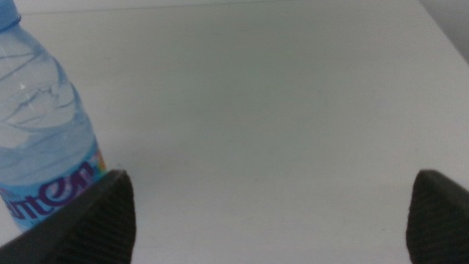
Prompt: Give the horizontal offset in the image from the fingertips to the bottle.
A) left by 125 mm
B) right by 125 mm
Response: A

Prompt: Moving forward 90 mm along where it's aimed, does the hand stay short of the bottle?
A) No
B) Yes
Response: B

